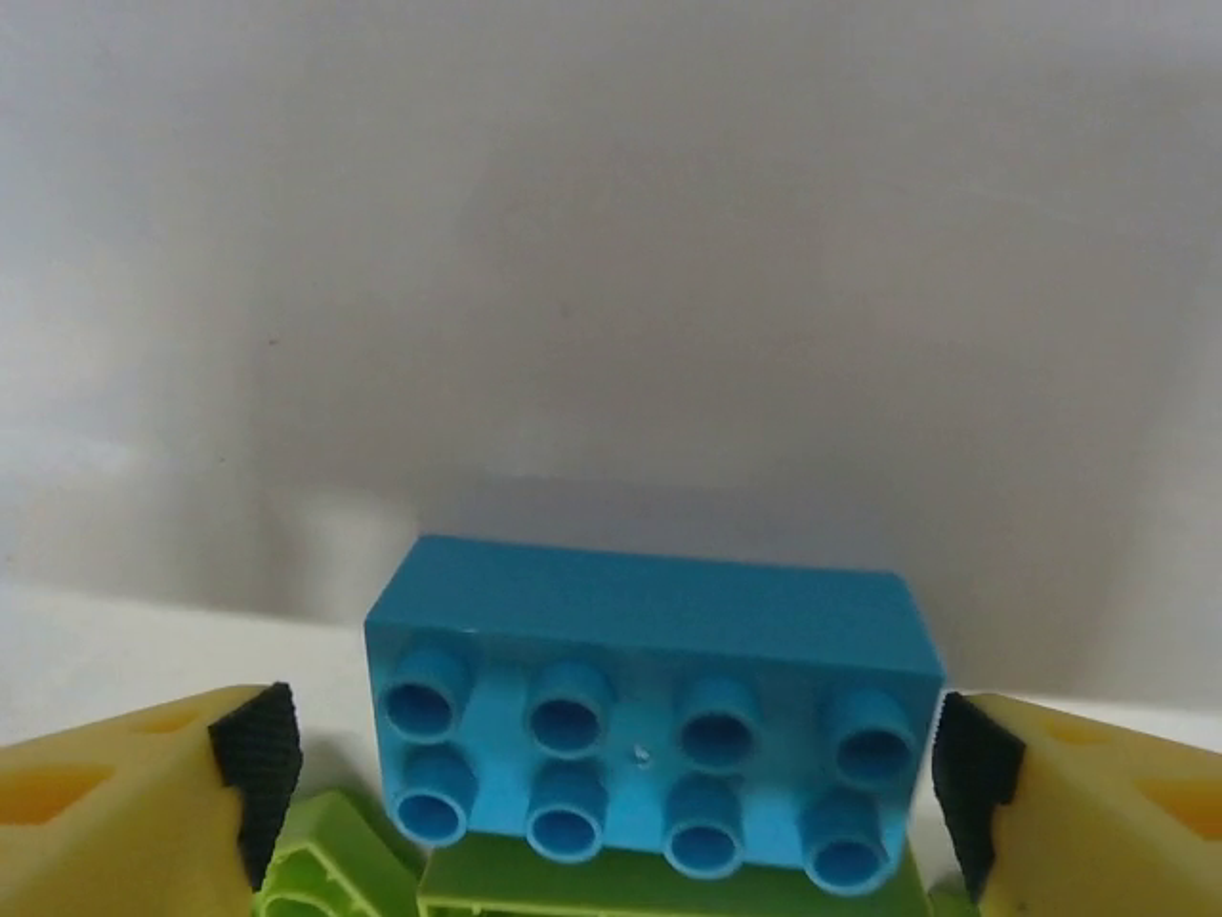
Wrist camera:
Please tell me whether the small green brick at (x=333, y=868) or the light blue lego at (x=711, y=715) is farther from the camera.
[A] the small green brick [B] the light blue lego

[A]

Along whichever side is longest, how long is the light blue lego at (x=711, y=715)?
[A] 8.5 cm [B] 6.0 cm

[B]

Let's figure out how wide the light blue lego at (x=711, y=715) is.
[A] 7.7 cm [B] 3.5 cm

[B]

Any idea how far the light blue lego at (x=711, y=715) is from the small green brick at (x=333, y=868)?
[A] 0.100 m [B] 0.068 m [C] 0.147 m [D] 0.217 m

[B]

